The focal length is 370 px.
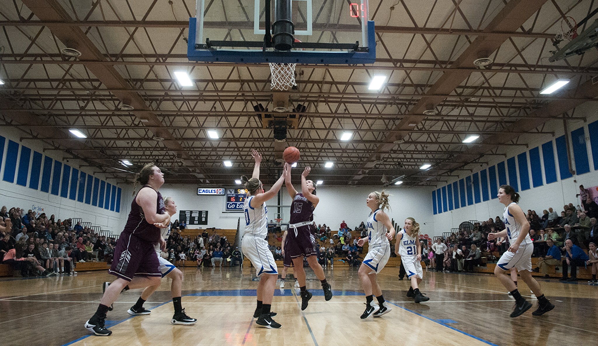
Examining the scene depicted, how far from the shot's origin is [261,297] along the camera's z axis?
456 centimetres

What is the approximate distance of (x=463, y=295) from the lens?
7562mm

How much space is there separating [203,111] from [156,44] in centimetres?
408

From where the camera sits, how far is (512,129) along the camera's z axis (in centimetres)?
1825

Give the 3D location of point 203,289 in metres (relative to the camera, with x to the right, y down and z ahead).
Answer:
(-2.35, 2.86, 9.01)

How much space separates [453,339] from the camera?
3641 millimetres

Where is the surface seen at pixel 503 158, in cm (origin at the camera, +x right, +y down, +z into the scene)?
(1260, -89, 2250)

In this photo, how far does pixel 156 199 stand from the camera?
4070 mm

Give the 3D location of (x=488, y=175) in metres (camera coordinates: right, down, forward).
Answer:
(12.43, 0.14, 24.05)

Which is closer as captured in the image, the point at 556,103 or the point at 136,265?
the point at 136,265

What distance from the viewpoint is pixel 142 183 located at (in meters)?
4.27

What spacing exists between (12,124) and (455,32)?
62.3 ft

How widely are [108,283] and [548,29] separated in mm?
14354

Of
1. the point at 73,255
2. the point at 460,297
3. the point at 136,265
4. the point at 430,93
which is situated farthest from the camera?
the point at 73,255

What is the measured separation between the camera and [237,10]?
592 cm

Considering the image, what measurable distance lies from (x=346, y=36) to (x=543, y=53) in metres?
10.2

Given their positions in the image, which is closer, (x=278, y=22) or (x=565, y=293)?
(x=278, y=22)

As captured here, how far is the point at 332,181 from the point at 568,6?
21467mm

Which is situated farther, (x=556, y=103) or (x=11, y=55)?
(x=556, y=103)

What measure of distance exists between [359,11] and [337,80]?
9.25 meters

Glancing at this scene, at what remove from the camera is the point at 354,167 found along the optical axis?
2677 cm

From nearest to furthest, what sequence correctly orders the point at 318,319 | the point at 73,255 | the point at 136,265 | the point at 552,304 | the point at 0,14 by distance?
the point at 136,265 < the point at 318,319 < the point at 552,304 < the point at 0,14 < the point at 73,255

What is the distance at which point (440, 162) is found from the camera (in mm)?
23766
